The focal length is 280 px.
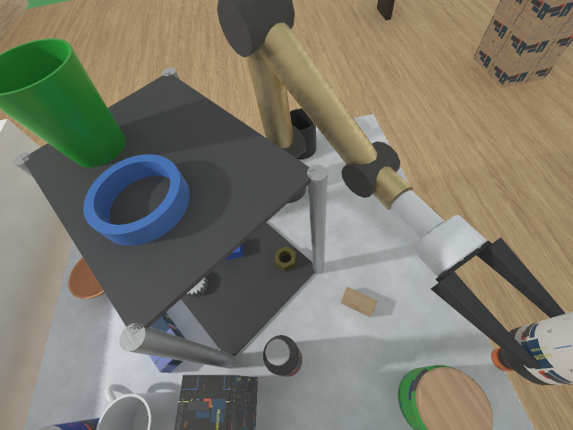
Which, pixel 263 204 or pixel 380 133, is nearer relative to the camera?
pixel 263 204

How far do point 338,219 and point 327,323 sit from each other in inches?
8.35

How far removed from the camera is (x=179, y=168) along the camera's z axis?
1.042 ft

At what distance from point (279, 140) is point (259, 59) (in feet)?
0.463

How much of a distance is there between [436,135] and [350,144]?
1703 millimetres

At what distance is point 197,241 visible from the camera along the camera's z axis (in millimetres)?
267

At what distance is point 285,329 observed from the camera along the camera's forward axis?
1.614 ft

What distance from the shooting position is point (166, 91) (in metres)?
0.396

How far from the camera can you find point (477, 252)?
37.9 cm

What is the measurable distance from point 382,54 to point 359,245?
2350mm

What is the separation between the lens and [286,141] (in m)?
0.493

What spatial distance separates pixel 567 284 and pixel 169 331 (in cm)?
169.3

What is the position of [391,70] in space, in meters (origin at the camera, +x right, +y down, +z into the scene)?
(0.827, -1.137, 2.214)

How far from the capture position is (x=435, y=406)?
13.31 inches

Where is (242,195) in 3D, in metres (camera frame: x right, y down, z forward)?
(-0.046, -0.020, 0.289)

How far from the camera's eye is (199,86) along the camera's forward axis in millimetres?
2367

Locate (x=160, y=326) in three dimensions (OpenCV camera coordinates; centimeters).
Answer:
(-21.3, 18.9, 47.7)

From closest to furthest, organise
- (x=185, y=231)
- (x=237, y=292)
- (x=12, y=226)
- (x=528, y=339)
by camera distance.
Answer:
1. (x=185, y=231)
2. (x=528, y=339)
3. (x=237, y=292)
4. (x=12, y=226)

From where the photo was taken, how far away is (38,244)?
2.015 ft

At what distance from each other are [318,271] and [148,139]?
0.353m

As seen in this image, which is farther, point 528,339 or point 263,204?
point 528,339

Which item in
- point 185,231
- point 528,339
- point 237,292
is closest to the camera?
point 185,231

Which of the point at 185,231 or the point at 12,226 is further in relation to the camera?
the point at 12,226
